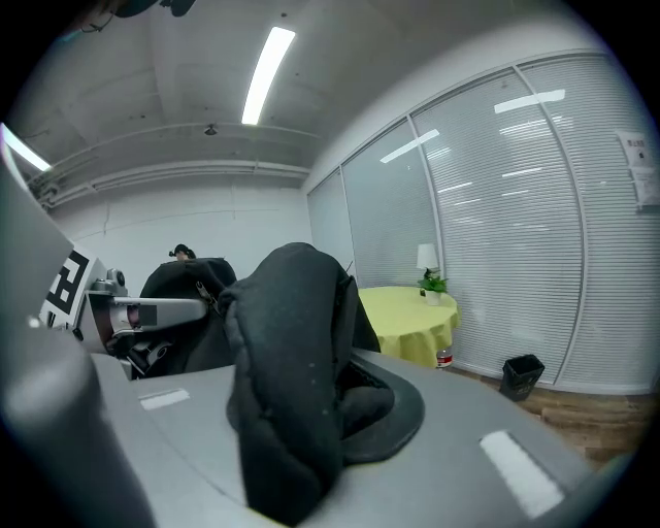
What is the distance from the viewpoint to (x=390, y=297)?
47.85 inches

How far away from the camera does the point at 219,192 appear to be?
234.6 cm

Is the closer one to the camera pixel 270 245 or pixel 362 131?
pixel 362 131

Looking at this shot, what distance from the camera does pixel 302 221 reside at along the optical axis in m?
3.06

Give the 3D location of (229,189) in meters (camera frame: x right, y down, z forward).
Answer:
(-1.879, -1.406, 2.440)

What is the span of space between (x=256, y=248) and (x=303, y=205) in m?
1.29

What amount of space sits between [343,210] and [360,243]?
553mm

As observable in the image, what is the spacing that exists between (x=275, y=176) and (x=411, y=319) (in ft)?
11.15

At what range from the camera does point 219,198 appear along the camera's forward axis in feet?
7.70

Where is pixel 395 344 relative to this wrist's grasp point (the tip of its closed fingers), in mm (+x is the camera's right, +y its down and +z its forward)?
(291, 298, 502)

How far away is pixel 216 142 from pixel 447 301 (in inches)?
152.20

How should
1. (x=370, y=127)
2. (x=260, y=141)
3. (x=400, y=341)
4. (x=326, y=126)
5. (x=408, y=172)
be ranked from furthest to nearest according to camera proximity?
1. (x=260, y=141)
2. (x=326, y=126)
3. (x=370, y=127)
4. (x=408, y=172)
5. (x=400, y=341)

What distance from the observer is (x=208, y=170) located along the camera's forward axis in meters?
1.84

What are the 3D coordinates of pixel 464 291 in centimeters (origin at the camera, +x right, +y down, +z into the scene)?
(109.2, 21.8, 103.0)

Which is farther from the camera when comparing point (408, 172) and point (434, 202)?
point (408, 172)

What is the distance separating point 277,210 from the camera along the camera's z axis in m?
2.87

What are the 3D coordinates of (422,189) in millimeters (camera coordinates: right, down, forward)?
(825, -678, 1203)

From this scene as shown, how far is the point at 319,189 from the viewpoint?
258.8cm

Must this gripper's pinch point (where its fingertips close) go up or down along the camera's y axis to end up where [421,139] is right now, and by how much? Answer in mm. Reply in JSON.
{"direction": "up", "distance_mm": 1203}

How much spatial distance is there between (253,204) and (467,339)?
3583 millimetres

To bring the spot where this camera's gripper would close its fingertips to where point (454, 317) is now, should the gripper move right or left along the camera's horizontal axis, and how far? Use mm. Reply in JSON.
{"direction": "right", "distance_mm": 677}

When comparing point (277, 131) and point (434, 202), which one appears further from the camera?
point (277, 131)

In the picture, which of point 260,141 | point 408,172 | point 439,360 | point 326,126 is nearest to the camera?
point 439,360

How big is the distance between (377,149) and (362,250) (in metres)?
1.22

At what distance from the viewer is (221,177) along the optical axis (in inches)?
92.59

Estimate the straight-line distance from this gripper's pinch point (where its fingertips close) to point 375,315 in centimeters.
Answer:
89.6

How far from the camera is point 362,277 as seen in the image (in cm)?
199.0
